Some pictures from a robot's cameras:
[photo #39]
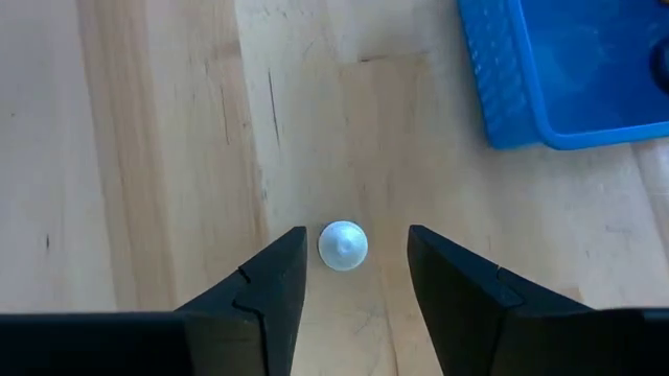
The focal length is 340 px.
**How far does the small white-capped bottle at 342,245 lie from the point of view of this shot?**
0.117 metres from the camera.

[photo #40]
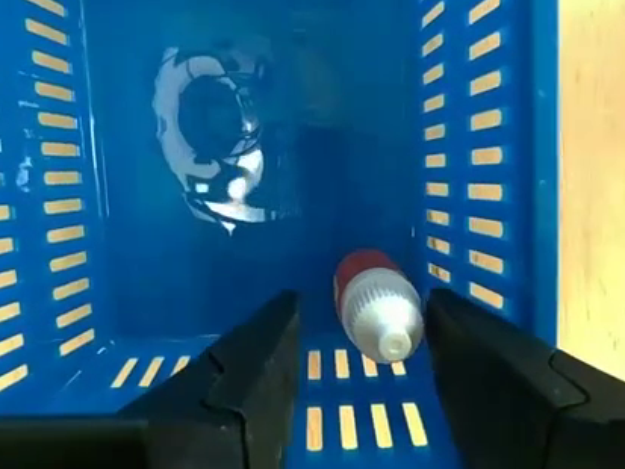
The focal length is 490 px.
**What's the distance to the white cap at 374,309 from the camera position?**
Estimated at 0.095 metres.

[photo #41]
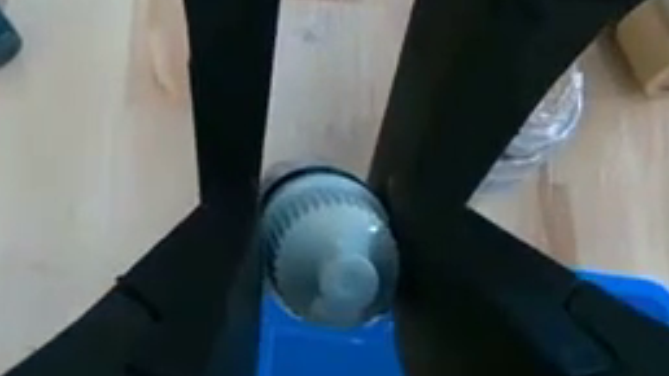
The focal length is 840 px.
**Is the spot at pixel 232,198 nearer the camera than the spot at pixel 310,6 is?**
Yes.

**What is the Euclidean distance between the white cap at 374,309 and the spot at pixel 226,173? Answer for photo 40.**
Roughly 0.063 metres in a straight line.

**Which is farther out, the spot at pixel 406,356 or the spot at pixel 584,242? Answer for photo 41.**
The spot at pixel 584,242 is further.

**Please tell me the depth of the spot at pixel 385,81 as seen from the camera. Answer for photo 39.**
The spot at pixel 385,81 sits about 0.165 metres away.

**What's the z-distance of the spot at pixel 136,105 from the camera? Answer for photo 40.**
Maybe 0.134 metres.

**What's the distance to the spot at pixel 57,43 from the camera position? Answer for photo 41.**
I'd estimate 0.276 metres.

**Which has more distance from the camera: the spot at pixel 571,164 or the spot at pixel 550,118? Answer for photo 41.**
My answer is the spot at pixel 571,164.

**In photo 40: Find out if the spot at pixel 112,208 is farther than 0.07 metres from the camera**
Yes.

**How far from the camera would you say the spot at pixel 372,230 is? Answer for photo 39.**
Somewhere near 0.155 metres.

